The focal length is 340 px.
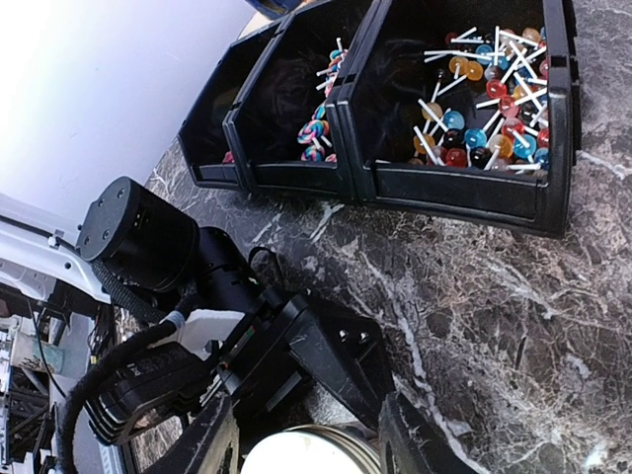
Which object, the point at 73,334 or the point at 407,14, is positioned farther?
the point at 73,334

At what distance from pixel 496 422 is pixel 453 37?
264 millimetres

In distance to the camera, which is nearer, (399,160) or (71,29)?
(399,160)

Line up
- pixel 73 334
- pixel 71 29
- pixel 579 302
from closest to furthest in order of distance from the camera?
pixel 579 302
pixel 71 29
pixel 73 334

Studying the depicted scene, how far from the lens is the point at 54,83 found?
479 mm

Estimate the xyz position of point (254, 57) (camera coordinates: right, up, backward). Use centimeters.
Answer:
(-6.2, 21.2, -35.9)

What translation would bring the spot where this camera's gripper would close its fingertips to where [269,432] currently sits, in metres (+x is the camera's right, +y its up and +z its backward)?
(-0.026, -0.083, -0.114)

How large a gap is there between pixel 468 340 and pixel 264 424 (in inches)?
5.64

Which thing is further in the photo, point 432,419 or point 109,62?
point 109,62

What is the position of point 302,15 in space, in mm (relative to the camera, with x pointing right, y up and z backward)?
(-4, 210, -273)

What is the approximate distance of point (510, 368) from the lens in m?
0.140

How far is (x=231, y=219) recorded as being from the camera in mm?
353

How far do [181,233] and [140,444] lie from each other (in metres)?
0.308

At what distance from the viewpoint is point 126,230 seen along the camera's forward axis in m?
0.164

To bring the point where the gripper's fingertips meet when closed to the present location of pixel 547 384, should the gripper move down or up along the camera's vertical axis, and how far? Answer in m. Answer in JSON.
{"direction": "down", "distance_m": 0.019}

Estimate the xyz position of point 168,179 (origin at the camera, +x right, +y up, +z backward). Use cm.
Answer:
(-23.8, 10.0, -54.5)

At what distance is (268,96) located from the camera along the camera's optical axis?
27.9 cm

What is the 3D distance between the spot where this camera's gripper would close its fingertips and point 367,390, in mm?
52

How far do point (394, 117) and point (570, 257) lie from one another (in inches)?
5.25

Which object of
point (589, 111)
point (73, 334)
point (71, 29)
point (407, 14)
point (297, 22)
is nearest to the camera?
point (589, 111)

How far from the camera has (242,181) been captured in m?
0.292

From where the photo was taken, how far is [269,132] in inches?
11.32

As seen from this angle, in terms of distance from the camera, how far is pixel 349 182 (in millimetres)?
203

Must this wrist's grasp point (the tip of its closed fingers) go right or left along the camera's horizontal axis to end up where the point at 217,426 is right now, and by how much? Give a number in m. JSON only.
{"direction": "left", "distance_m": 0.023}

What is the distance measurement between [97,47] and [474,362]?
0.728 meters

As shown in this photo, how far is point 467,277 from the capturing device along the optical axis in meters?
0.174

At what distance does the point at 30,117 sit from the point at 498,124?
2.452 ft
